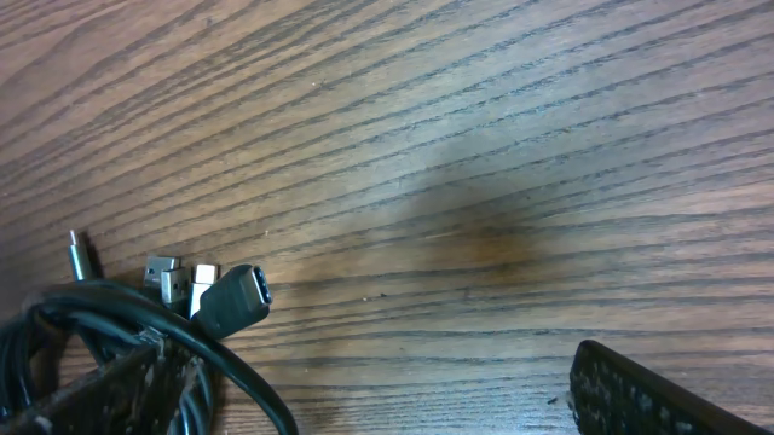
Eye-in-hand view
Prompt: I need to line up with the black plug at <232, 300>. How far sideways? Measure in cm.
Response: The lateral offset of the black plug at <232, 300> from the gripper fingertips is 3.3 cm to the left.

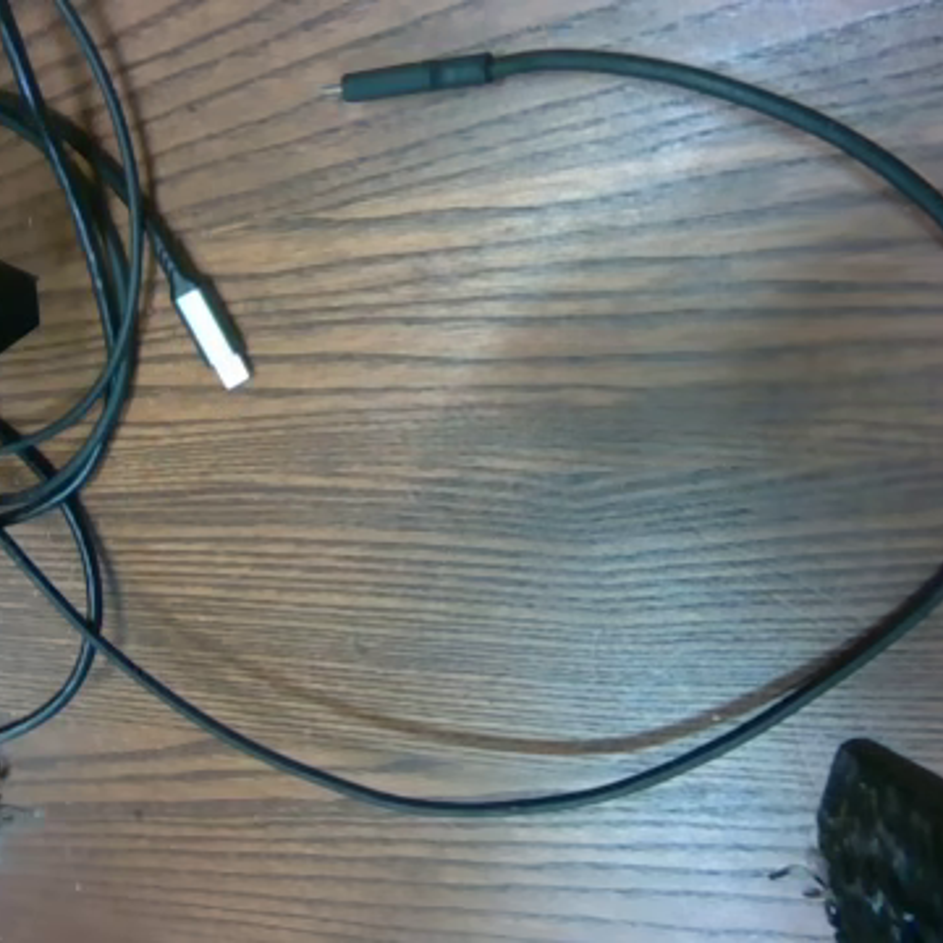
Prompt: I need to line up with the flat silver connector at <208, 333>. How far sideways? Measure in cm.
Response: The lateral offset of the flat silver connector at <208, 333> from the gripper fingertips is 5.8 cm to the left.

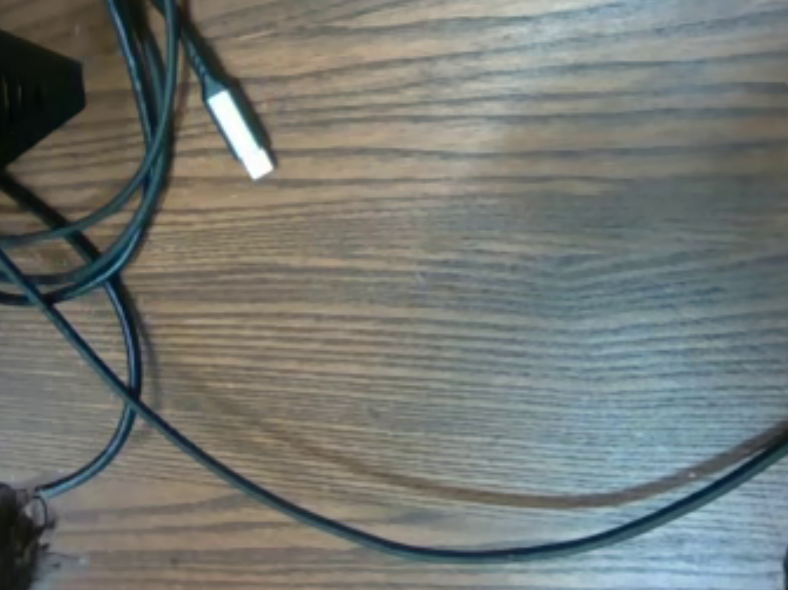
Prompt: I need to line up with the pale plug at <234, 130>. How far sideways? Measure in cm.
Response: The lateral offset of the pale plug at <234, 130> from the gripper fingertips is 5.9 cm to the left.

